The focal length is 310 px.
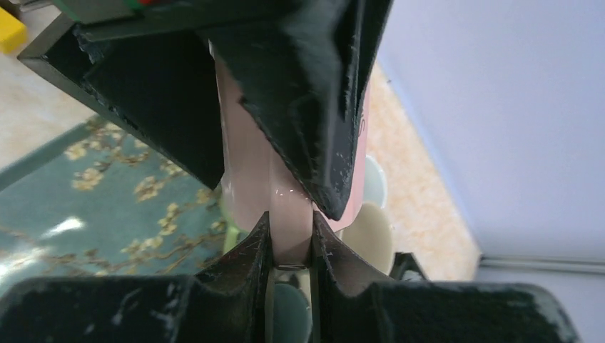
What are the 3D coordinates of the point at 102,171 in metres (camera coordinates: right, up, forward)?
(-0.199, 0.002, 0.304)

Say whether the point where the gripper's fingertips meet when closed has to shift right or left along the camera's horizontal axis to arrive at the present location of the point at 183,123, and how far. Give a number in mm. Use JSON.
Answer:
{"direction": "left", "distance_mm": 43}

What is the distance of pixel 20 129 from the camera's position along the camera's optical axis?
0.901ft

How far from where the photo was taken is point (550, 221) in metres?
0.667

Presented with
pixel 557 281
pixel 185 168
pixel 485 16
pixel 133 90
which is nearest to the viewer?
pixel 133 90

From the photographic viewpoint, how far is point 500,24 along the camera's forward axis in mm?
509

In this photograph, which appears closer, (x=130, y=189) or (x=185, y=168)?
(x=185, y=168)

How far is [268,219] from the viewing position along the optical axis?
0.126 metres

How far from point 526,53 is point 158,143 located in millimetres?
616

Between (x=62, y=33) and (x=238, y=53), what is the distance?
72mm

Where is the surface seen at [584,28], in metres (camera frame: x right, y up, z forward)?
(0.420, 0.215, 0.456)

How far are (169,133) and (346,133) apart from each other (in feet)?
0.234

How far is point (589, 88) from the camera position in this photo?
0.494 metres

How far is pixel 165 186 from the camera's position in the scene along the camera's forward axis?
1.107 ft

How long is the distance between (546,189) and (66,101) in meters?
0.813

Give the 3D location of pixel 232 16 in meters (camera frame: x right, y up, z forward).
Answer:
(-0.010, 0.023, 0.045)

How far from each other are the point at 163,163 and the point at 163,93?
0.822ft

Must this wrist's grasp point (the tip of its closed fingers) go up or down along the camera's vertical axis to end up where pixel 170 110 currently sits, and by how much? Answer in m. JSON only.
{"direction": "up", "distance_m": 0.044}

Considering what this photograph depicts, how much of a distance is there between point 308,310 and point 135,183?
225mm

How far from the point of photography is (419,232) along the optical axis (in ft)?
2.093

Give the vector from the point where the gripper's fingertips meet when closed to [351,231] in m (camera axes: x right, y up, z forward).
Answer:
(0.065, -0.051, 0.237)

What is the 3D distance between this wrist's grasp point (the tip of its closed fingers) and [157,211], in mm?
236

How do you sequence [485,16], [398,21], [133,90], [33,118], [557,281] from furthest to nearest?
[557,281], [398,21], [485,16], [33,118], [133,90]

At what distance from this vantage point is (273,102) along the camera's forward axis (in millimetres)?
61

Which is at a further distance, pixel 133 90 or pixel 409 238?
pixel 409 238

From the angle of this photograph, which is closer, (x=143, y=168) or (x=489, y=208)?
(x=143, y=168)

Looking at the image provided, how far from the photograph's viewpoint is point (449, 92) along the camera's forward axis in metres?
0.624
